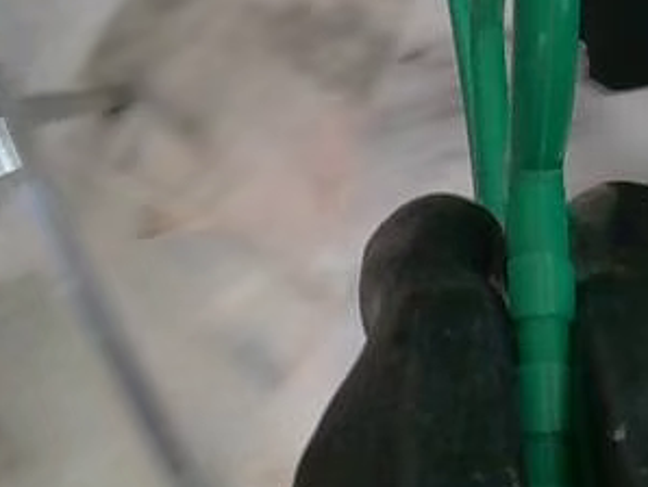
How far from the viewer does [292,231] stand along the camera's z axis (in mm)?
821

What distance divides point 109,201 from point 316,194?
194mm

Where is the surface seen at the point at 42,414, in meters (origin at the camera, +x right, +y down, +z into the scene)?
(-0.237, 0.146, 0.794)

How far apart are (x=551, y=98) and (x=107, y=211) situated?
80.5 centimetres

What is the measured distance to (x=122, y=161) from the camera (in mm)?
872

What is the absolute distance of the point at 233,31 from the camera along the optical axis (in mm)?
930

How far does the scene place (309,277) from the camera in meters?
0.80

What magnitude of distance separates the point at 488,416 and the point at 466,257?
0.066 feet

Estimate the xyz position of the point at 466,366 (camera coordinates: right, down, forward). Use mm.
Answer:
(11, 9, 65)

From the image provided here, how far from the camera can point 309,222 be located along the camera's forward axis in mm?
824

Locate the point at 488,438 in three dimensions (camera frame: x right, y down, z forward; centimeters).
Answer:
(1.2, 1.4, 6.1)

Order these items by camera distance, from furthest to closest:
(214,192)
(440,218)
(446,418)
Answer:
(214,192) > (440,218) > (446,418)

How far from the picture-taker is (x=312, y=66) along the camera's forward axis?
901 millimetres

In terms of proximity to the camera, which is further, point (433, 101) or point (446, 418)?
point (433, 101)

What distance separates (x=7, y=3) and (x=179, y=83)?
0.22 metres

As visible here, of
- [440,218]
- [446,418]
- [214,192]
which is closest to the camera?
[446,418]

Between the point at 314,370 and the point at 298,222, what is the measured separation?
5.61 inches

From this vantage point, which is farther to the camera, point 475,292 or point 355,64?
point 355,64

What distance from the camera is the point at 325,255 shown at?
0.81 meters

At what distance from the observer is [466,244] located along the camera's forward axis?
80 millimetres

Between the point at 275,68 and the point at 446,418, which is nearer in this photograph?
the point at 446,418

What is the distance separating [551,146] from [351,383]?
0.095ft

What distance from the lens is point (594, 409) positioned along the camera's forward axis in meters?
0.06
